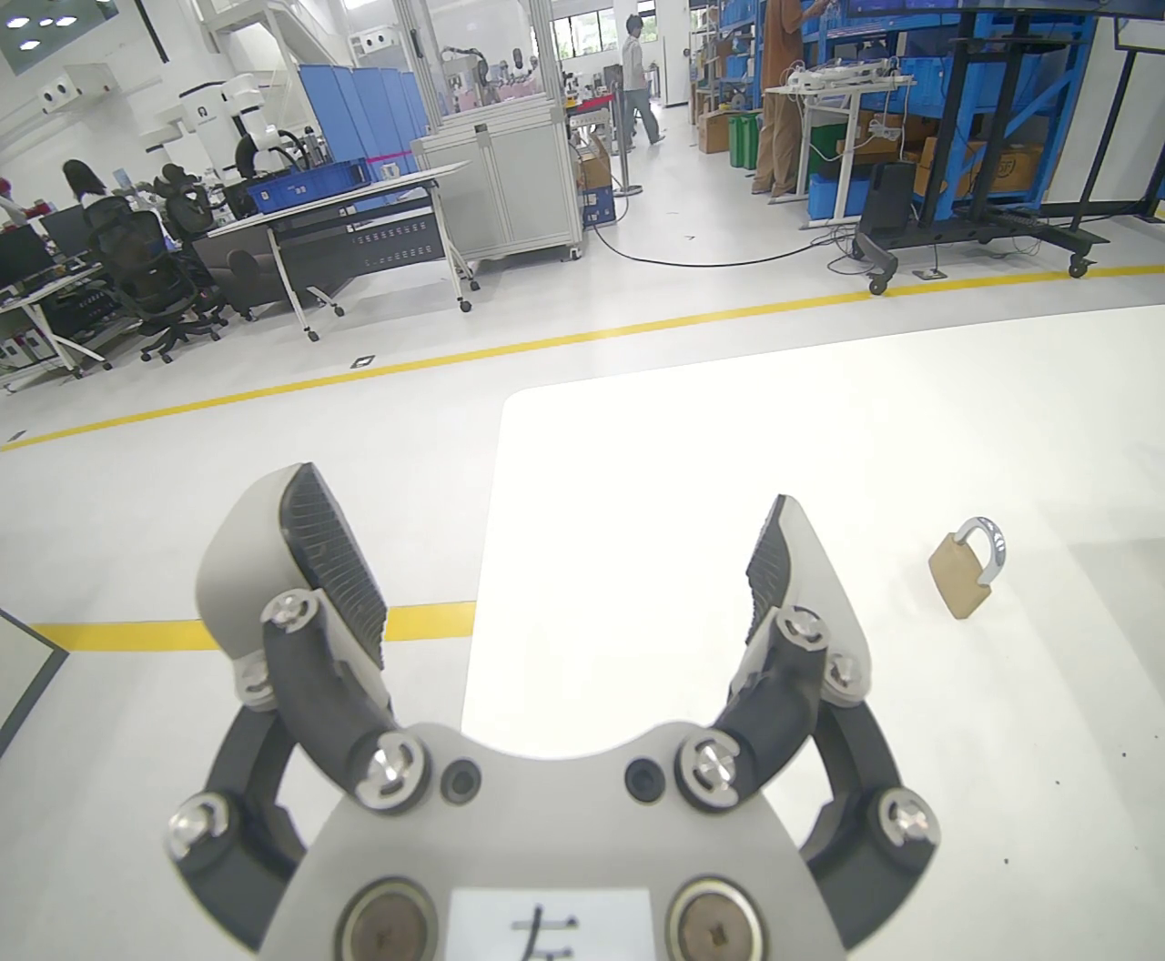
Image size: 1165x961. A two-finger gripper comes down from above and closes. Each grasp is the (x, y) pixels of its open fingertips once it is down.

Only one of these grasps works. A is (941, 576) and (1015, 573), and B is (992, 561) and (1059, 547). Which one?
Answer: A

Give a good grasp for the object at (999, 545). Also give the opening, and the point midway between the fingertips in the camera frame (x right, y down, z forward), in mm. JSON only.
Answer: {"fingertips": [[944, 510], [1000, 621]], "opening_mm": 81, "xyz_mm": [249, 49, 254]}

